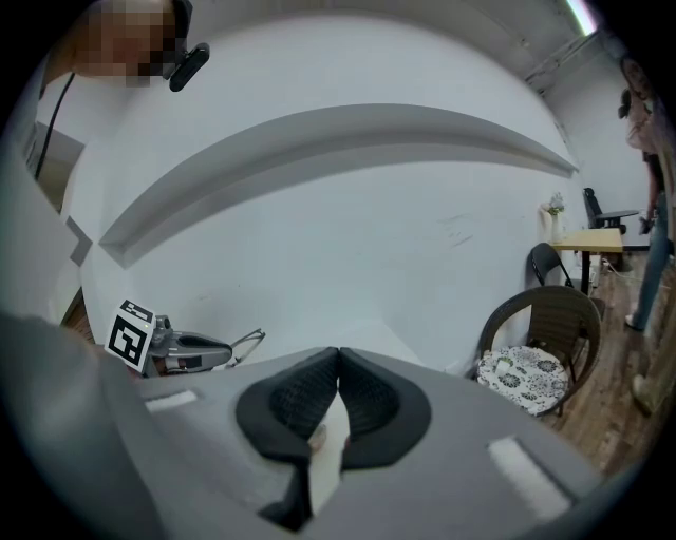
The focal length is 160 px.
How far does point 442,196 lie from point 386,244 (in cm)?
34.4

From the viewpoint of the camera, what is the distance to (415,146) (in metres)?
0.557

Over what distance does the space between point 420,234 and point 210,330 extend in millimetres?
921

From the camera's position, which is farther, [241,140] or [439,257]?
[439,257]

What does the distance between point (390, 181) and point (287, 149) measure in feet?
1.356

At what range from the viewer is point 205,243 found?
50.6 cm

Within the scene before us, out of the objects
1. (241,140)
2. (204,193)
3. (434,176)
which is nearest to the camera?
(241,140)

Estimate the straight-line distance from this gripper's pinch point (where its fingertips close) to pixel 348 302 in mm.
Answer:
458

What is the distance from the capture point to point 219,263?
1.687ft

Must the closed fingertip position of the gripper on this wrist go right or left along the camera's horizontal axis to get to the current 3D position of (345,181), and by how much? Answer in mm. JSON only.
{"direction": "right", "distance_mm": 31}

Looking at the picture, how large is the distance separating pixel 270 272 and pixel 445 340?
2.555 ft

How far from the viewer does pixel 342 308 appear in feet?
1.829

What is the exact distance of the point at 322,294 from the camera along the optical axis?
550 mm

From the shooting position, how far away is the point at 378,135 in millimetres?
538

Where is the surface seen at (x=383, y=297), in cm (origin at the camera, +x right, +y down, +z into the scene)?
(16.4, 10.7, 56.8)

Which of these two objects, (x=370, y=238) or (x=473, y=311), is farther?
(x=473, y=311)

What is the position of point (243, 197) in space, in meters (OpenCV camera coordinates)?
(-0.355, -0.265, 0.511)

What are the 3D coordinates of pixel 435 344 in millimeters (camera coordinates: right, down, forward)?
(422, 331, 598)

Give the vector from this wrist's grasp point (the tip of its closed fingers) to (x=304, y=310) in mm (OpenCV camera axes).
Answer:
(-115, 95, 440)

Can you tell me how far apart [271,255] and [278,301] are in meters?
0.162

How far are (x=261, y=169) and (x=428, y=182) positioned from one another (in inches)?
26.29

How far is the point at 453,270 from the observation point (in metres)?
0.591

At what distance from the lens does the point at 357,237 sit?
0.552 m

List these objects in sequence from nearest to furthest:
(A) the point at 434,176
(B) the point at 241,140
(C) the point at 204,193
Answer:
1. (B) the point at 241,140
2. (C) the point at 204,193
3. (A) the point at 434,176

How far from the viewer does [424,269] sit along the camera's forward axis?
0.578 m

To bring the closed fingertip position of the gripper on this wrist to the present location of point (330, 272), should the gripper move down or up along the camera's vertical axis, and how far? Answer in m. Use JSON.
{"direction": "up", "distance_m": 0.040}

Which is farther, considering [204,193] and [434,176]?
[434,176]
